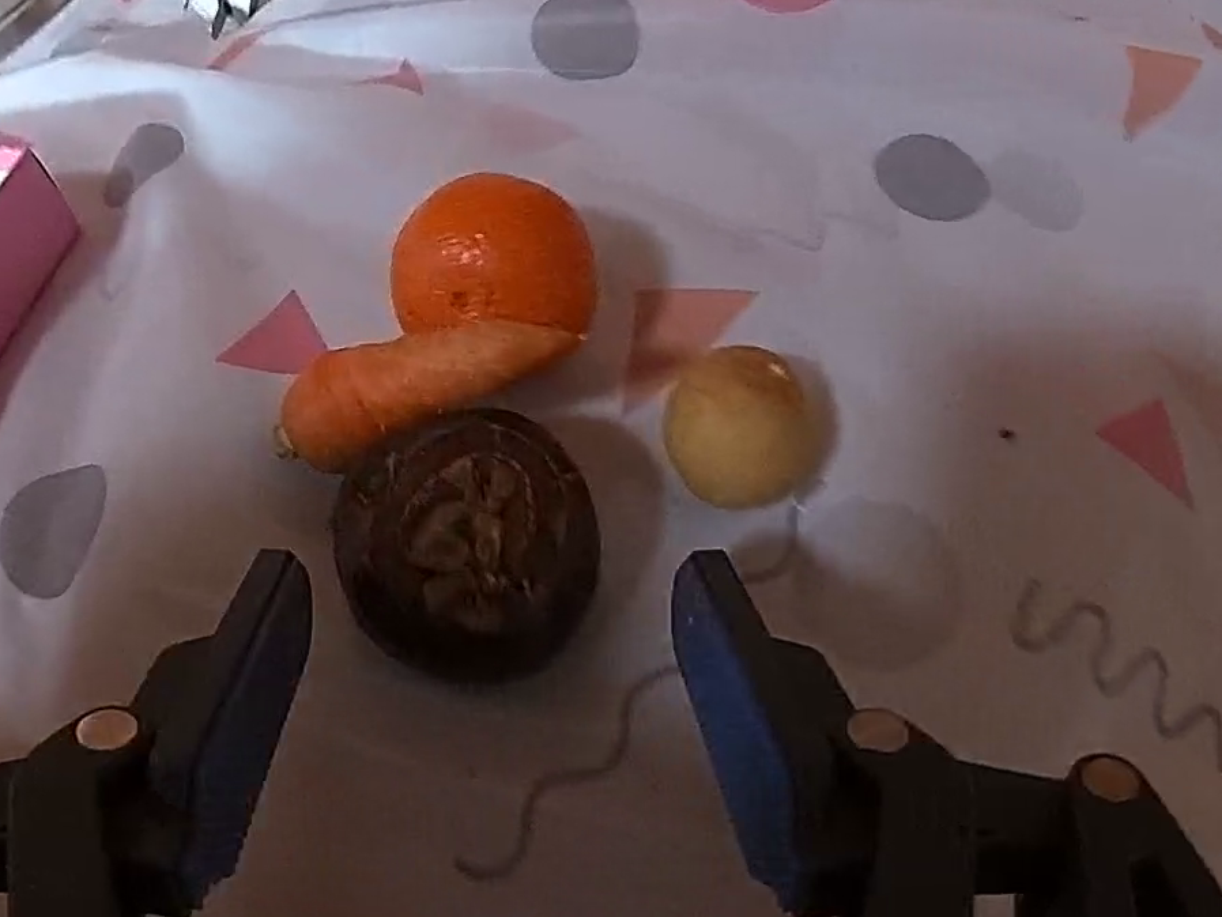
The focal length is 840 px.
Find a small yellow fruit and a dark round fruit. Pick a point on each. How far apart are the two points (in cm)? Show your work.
Small yellow fruit: at (738, 427), depth ≈ 13.0 cm
Dark round fruit: at (466, 525), depth ≈ 12.1 cm
Difference across the image ≈ 4.5 cm
Depth difference = 13.0 − 12.1 = 0.9 cm
Straight-line distance = √(difference across the image² + depth difference²) = √(4.5² + 0.9²) = 4.6 cm
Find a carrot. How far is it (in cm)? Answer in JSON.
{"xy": [353, 397], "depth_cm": 14.1}
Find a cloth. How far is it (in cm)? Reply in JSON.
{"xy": [1169, 261], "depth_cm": 15.2}
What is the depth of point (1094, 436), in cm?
13.1
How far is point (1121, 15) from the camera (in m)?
0.209
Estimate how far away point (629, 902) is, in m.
0.099
